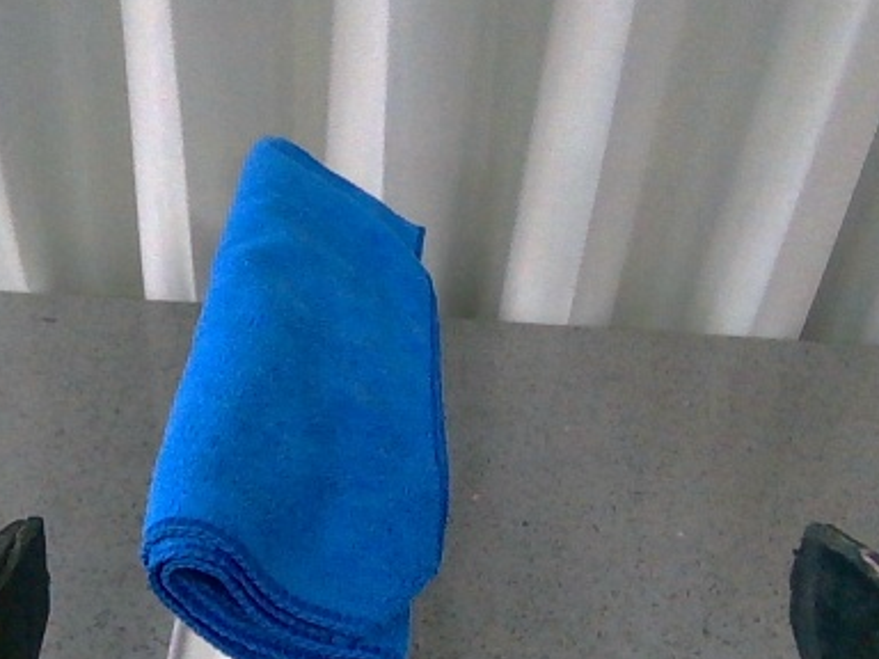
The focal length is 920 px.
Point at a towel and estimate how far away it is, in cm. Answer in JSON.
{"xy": [296, 506], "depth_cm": 31.6}
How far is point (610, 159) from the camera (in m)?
0.637
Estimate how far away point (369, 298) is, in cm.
43.8
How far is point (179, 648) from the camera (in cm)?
41.7
